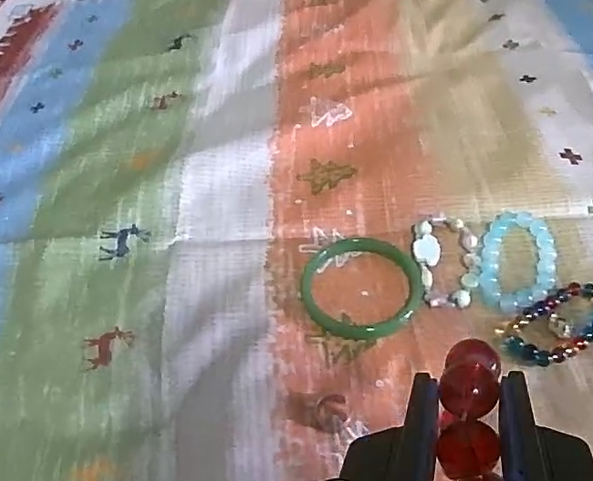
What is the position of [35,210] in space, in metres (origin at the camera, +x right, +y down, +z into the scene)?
(-0.203, -0.023, 0.396)

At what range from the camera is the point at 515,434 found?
0.088m

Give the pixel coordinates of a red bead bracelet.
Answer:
(474, 457)

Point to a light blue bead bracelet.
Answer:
(515, 261)

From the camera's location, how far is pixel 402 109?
0.449 meters

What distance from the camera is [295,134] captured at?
0.432 metres

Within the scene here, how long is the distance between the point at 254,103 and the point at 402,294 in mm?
221

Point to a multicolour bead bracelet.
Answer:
(555, 327)

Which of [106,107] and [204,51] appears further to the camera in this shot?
[204,51]

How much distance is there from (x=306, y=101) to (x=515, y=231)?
207mm

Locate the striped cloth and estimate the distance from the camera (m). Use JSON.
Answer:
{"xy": [92, 248], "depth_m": 0.367}

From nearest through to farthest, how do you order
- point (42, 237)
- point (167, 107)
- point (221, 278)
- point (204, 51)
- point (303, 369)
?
point (303, 369) → point (221, 278) → point (42, 237) → point (167, 107) → point (204, 51)

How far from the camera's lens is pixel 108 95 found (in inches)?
19.17

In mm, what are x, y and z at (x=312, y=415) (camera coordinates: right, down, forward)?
(5, 90, 283)

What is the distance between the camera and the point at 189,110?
0.461 m

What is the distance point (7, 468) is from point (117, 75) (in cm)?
36.4

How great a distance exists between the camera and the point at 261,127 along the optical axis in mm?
439

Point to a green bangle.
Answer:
(361, 289)

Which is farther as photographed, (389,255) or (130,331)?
(389,255)

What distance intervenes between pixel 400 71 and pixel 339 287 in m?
0.242

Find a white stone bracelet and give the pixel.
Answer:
(448, 261)

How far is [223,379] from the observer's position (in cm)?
29.9

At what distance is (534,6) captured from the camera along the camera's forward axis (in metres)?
0.572
